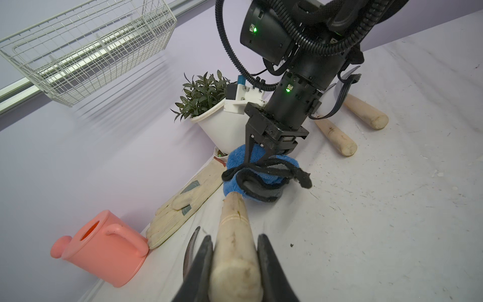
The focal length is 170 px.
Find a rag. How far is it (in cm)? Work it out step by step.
Location: (259, 179)
Edge pixels: (263, 201), (270, 156)
Span in the image = √((270 − 263)² + (201 − 156)²) = 46 px
Real span ≈ 6.5 cm
Depth = focal length × real span ÷ span in the image = 170 × 6.5 ÷ 46 = 24.0 cm
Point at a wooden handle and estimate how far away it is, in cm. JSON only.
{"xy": [341, 141], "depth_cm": 26.3}
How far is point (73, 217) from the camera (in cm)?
41.4
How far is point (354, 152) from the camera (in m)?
0.255
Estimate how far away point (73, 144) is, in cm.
40.6
